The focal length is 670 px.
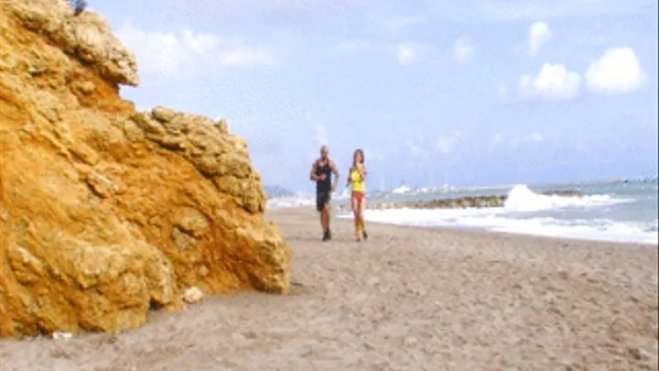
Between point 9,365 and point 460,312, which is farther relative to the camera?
point 460,312

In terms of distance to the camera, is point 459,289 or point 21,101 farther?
point 459,289

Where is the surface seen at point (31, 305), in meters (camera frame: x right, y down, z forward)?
(-3.02, 1.22, 6.82)

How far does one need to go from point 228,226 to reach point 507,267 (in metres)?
5.64

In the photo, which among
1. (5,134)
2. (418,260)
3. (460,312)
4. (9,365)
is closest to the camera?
(9,365)

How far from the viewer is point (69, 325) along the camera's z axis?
272 inches

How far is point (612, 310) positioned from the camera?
9156mm

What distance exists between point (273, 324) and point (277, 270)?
5.26 ft

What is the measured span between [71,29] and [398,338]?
5550mm

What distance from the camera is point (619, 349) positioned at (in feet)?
24.5

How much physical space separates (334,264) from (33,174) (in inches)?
237

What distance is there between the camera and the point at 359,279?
1056 cm

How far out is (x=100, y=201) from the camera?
7.72 m

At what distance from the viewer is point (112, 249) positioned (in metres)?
7.18

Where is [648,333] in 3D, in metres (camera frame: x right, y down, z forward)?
(3.90, 1.81, 8.22)

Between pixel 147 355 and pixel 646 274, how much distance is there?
30.8 ft

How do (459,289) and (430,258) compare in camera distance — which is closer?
(459,289)

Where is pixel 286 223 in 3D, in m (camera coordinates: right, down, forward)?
(-1.51, 1.36, 23.84)

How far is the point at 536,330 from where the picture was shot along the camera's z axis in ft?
26.3

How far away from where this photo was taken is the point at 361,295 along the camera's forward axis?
31.0 feet

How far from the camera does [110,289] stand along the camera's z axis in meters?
7.04

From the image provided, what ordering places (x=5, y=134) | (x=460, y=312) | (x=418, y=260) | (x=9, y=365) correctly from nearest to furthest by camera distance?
(x=9, y=365)
(x=5, y=134)
(x=460, y=312)
(x=418, y=260)

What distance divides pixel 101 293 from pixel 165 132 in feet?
8.09
